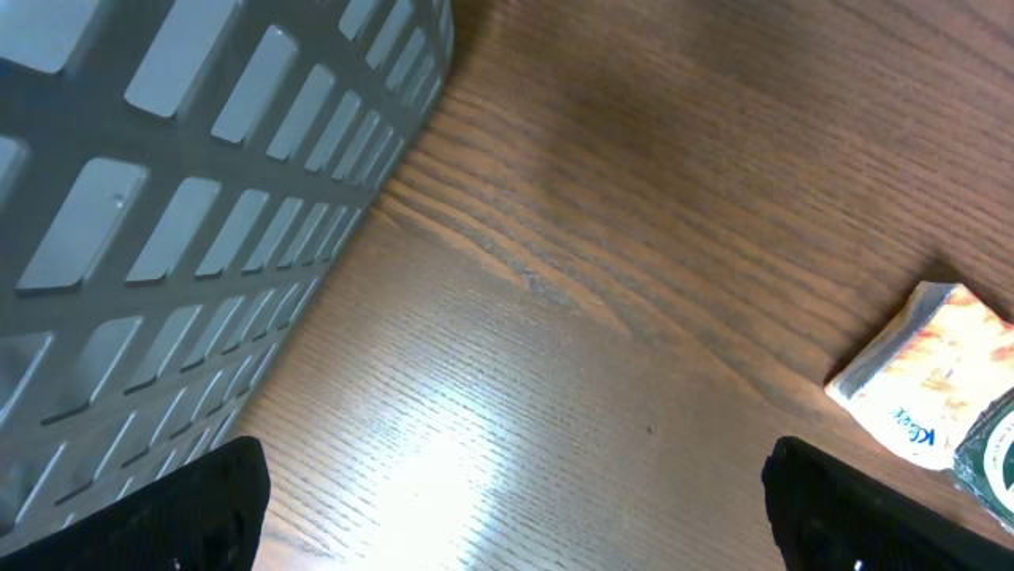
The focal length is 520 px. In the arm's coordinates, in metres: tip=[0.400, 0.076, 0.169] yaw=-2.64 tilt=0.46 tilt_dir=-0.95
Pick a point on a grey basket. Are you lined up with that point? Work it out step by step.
Grey basket: pixel (213, 119)
Spot straight below the gripper: (528, 349)
Error right in the picture ≈ -0.068 m
Error up in the picture ≈ 0.070 m
Picture right, in the arm's axes = (cos(yaw), sin(yaw)) = (cos(-2.64), sin(-2.64)) = (-0.877, -0.481)
Picture up, in the arm's axes = (-sin(yaw), cos(yaw)) = (0.481, -0.877)
Move = error right × picture right + error up × picture up = -0.068 × (-0.877, -0.481) + 0.070 × (0.481, -0.877) = (0.093, -0.029) m
Goal = tip + move = (0.400, 0.076) + (0.093, -0.029) = (0.493, 0.047) m
Length of the move = √(0.093² + (-0.029)²) = 0.097 m
Lined up (within 0.02 m)? 0.097 ≥ 0.02, so no
